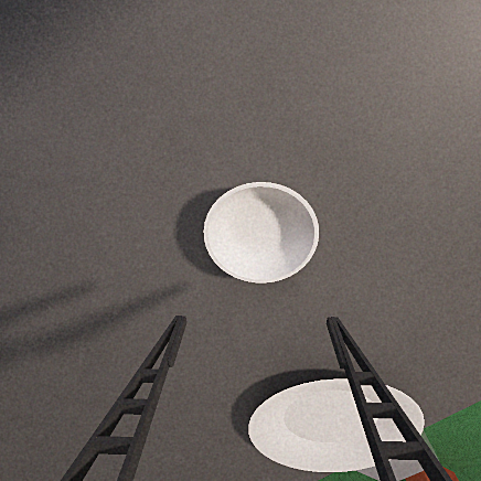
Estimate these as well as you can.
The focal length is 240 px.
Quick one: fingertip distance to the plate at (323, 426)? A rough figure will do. approx 29cm
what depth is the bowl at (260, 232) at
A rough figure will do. I'd say 19cm.
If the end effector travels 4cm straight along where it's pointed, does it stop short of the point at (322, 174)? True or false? true
